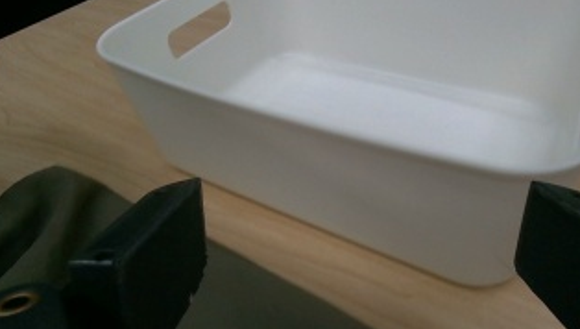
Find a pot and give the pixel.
This image doesn't seem to have a pot in it.
